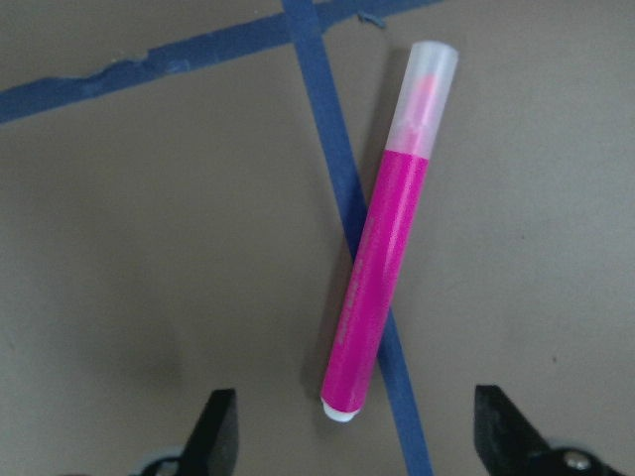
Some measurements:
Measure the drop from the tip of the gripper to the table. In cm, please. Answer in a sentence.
To bring its tips level with the table, the hand must descend 1.8 centimetres.
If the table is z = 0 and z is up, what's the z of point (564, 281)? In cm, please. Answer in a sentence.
Measured up from the table, point (564, 281) is at 0.0 centimetres.
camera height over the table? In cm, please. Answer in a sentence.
The lens's height over the table is 16.3 centimetres.
